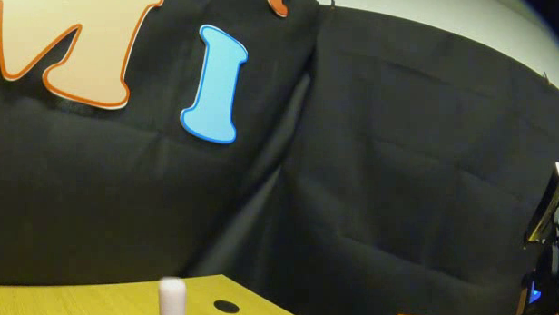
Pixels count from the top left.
The estimated depth of the surface at (x=308, y=213) from the camera is 84.5 cm.
Comparing how far the surface at (x=317, y=24) and the surface at (x=127, y=288) are from the camera, the nearer is the surface at (x=127, y=288).
The camera sees the surface at (x=305, y=178) at a depth of 88.2 cm.
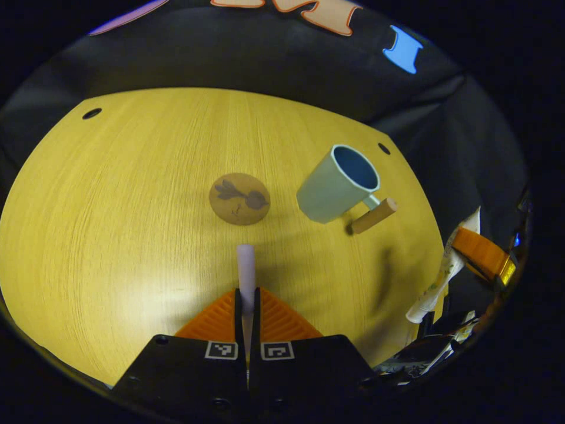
The estimated depth of the surface at (x=157, y=322) from the camera is 13.4 cm.
Comparing how far the upright pale green cup @ (x=339, y=184) and the surface at (x=233, y=172) are from the camera, the nearer is the upright pale green cup @ (x=339, y=184).
The camera sees the round cork coaster @ (x=239, y=198) at a depth of 24.5 cm.
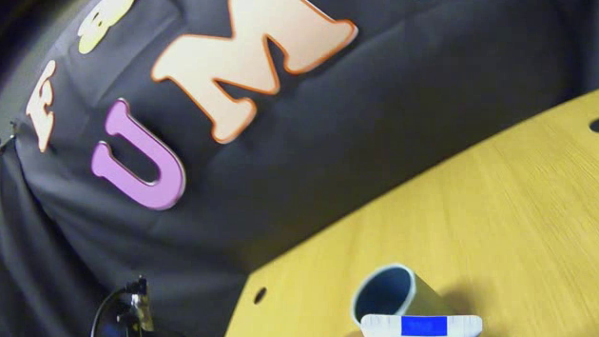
The estimated depth of the surface at (x=320, y=277) from the camera is 58.4 cm.
Comparing how far the surface at (x=442, y=192) and the surface at (x=318, y=179) are from the camera, the nearer is the surface at (x=442, y=192).
The camera sees the surface at (x=219, y=194) at a depth of 73.5 cm.
